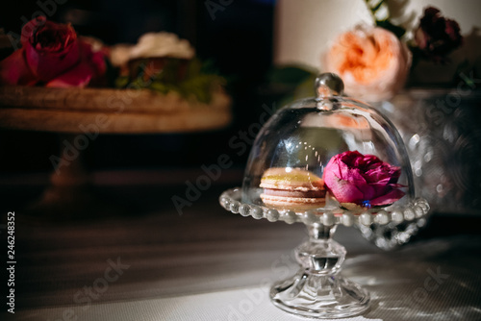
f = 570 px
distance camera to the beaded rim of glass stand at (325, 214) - 348 millimeters
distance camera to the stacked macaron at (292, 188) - 373 millimeters
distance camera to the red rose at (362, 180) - 364 millimeters
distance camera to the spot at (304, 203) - 371 millimeters
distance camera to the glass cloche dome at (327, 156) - 409 millimeters
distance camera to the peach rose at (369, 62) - 464 millimeters
